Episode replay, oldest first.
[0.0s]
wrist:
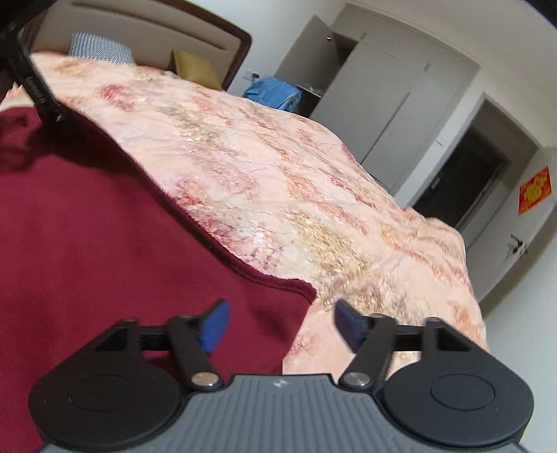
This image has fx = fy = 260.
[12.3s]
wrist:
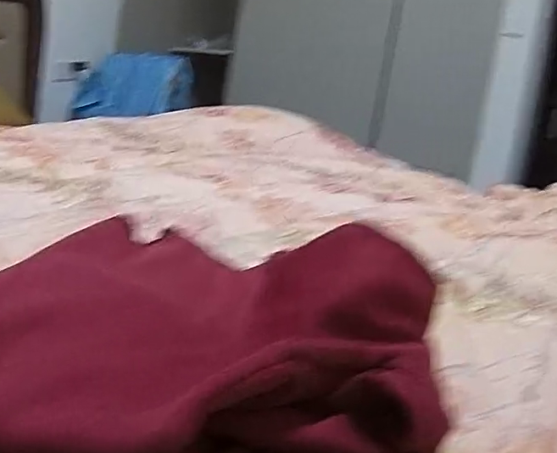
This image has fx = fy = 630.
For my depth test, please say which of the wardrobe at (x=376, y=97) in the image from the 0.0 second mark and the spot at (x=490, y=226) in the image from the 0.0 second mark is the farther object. the wardrobe at (x=376, y=97) in the image from the 0.0 second mark
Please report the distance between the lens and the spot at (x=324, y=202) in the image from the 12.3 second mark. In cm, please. 97 centimeters
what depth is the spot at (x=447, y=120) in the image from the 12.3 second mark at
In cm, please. 290 centimeters
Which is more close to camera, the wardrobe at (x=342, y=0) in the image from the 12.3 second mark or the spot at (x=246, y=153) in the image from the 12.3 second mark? the spot at (x=246, y=153) in the image from the 12.3 second mark
